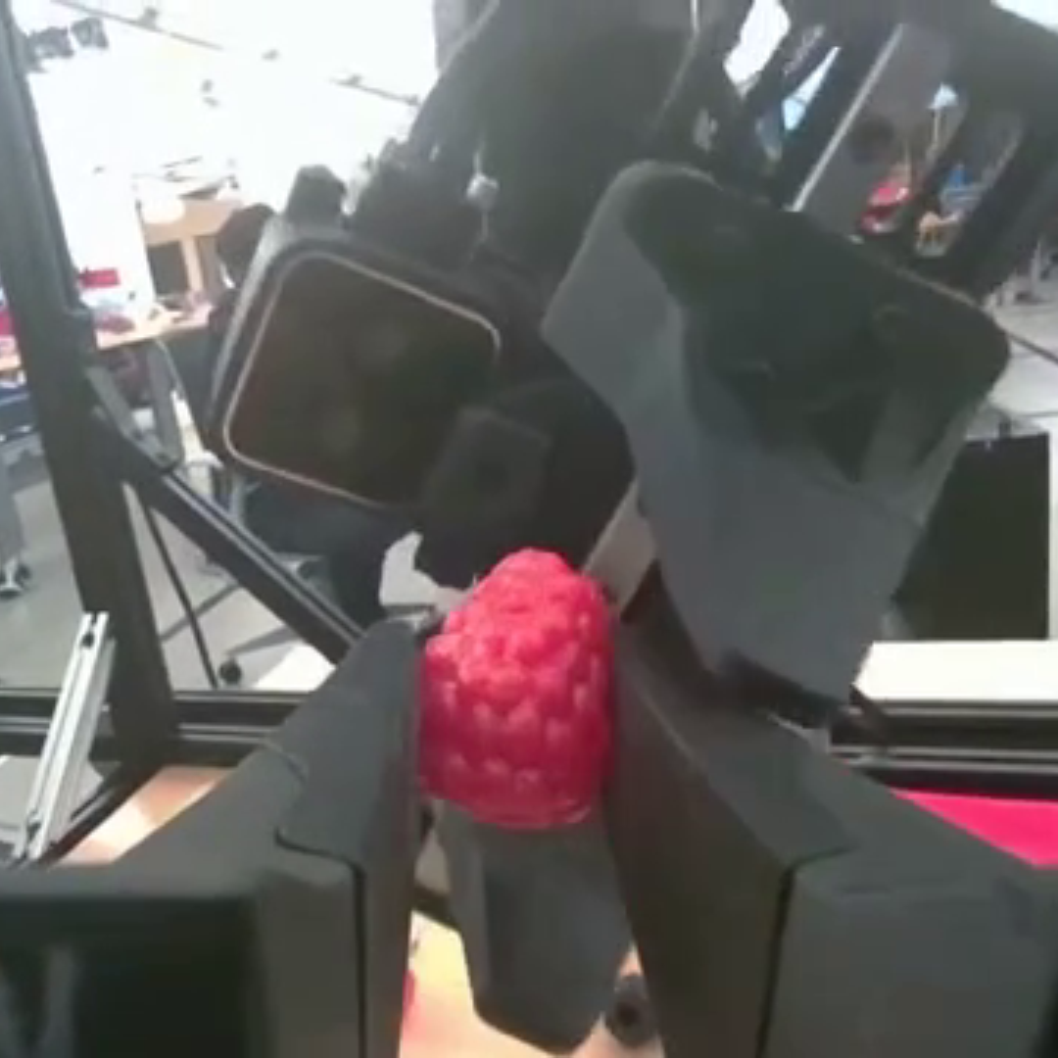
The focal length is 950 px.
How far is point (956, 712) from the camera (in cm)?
49.6
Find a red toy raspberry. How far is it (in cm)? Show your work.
Location: (515, 665)
Edges: (515, 553), (515, 827)
Size in the image = 827 - 553 = 274 px
Actual size: about 2.9 cm
Distance from the camera = focal length * actual size / size in the image = 950 * 2.9 / 274 = 10.1 cm
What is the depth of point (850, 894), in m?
0.055
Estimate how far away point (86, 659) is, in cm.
60.1
